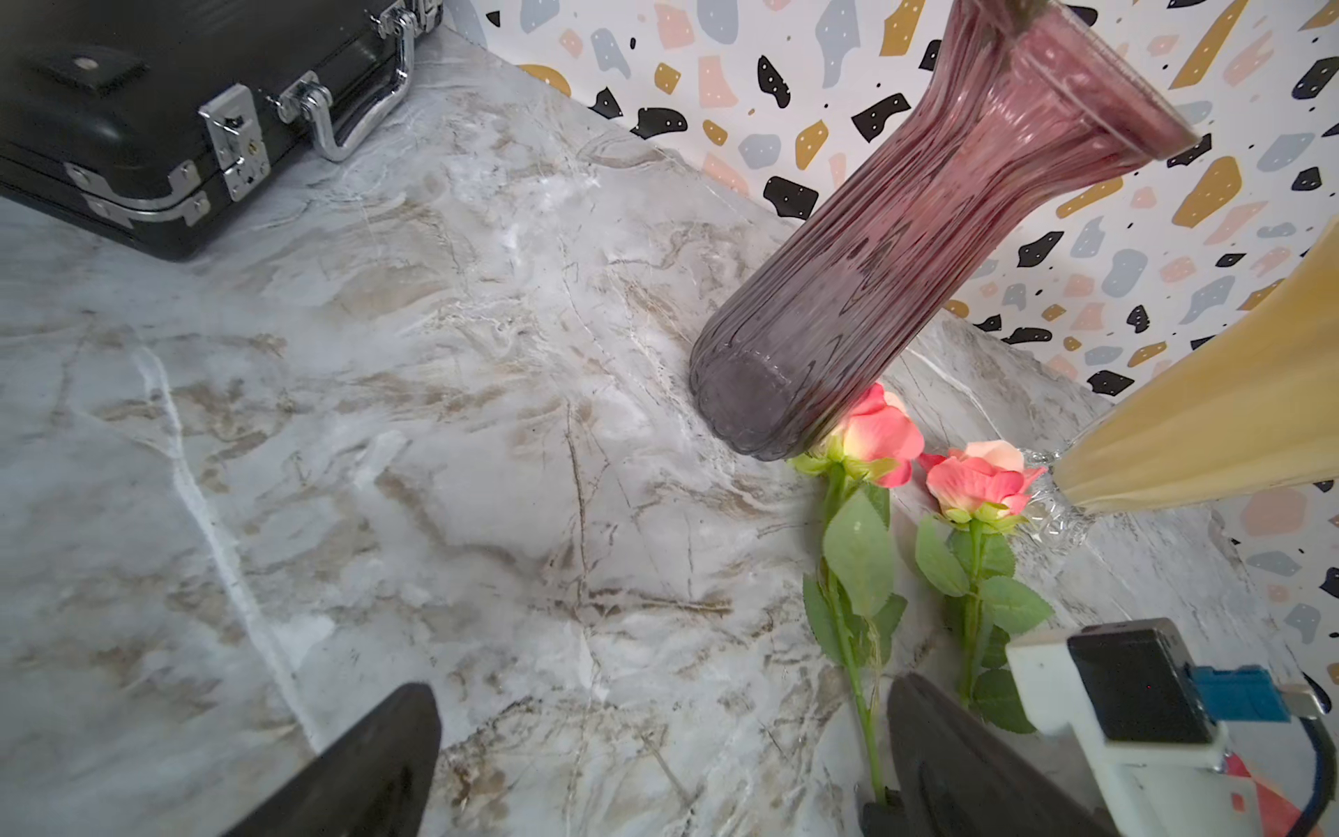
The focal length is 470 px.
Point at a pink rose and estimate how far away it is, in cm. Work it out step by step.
Pixel: (978, 480)
Edges: (953, 522), (993, 441)
Apparent size = √((993 - 953)² + (522 - 441)²) = 90 px
Actual size ≈ 6.0 cm
Depth = focal length · actual size / apparent size = 470 · 6.0 / 90 = 31.3 cm
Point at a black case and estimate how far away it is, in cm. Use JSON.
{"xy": [114, 71], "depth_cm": 17.6}
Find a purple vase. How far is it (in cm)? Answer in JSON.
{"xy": [1039, 117], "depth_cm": 15.6}
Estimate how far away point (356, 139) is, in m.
0.283
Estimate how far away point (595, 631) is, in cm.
21.8
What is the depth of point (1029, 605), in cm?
29.9
